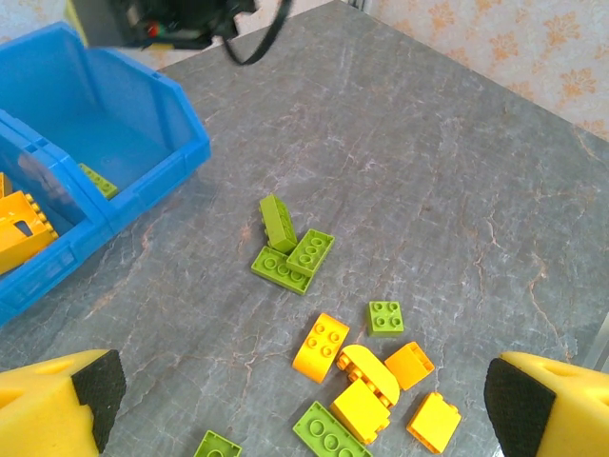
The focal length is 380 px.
Question: Would a coin placed midway between the orange lego at <409, 364> and the green brick at <276, 214> be on the left of the green brick at <276, 214> in the photo?
Answer: no

Question: Which would a vertical shutter slit moving right-to-left across the frame expose first, the green brick at <276, 214> or the orange lego at <409, 364>?
Answer: the orange lego

